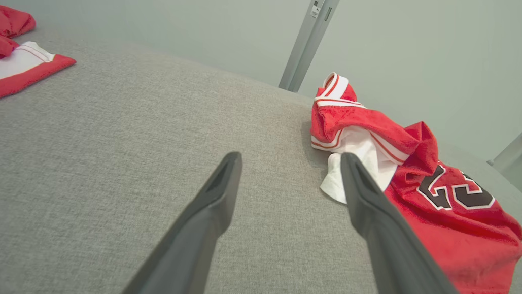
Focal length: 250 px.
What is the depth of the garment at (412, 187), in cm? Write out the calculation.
Actual size ≈ 27.5 cm
Edge pixels: (312, 109), (514, 267)
Apparent size = √((514 - 312)² + (267 - 109)²) = 256 px
Distance = focal length · actual size / apparent size = 250 · 27.5 / 256 = 26.9 cm
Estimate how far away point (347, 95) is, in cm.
32.8
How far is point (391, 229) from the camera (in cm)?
7.0
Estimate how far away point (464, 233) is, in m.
0.25
